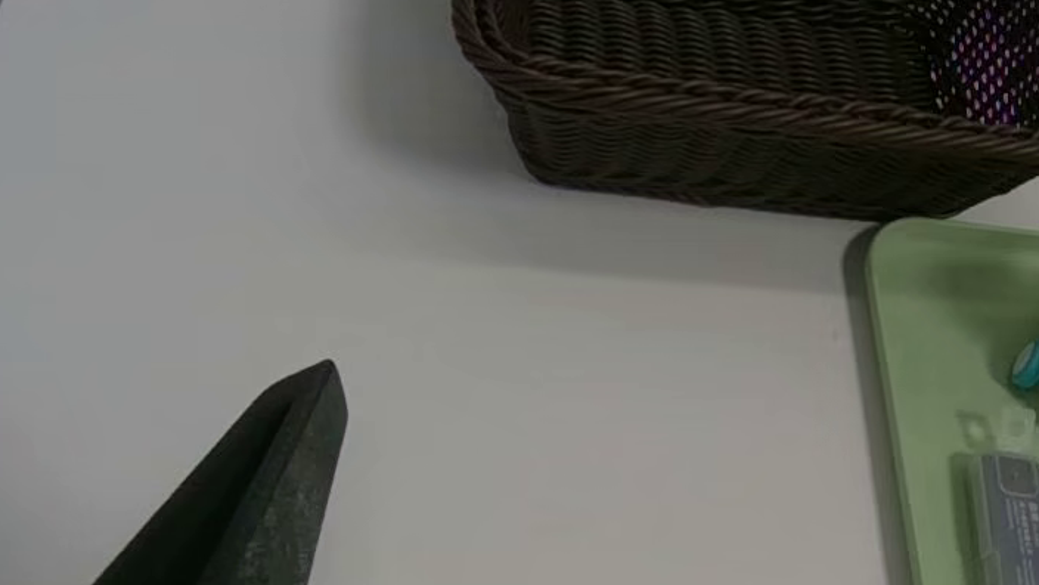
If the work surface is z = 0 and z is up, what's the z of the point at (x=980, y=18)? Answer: 5.3 centimetres
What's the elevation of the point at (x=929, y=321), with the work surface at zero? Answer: 0.0 centimetres
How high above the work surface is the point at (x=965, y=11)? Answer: 4.8 centimetres
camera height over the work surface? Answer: 36.4 centimetres
